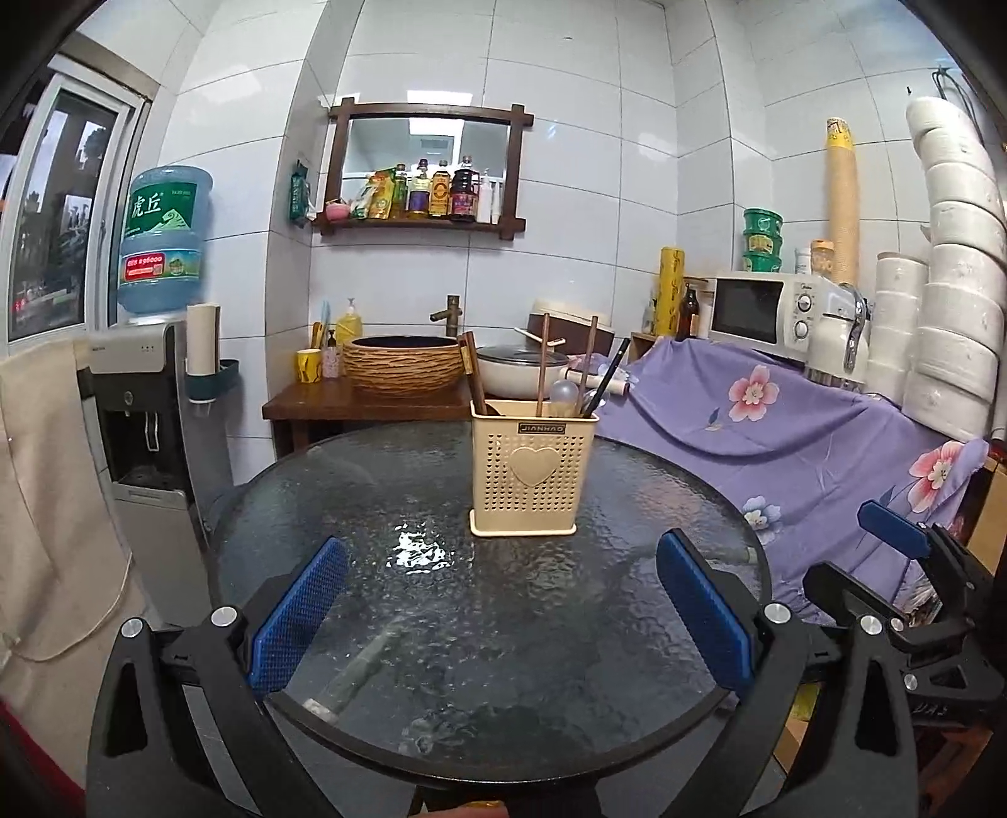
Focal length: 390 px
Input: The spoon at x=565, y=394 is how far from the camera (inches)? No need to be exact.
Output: The spoon at x=565, y=394 sits about 19 in away.
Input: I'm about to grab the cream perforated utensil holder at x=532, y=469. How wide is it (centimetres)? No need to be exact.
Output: 13 cm
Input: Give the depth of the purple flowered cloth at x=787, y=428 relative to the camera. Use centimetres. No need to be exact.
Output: It's roughly 71 cm from the lens.
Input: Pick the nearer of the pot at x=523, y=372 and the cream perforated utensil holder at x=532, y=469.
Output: The cream perforated utensil holder is nearer the lens.
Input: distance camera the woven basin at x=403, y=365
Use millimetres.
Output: That's 980 mm.
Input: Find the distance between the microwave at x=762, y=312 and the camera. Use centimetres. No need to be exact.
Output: Close to 92 cm.
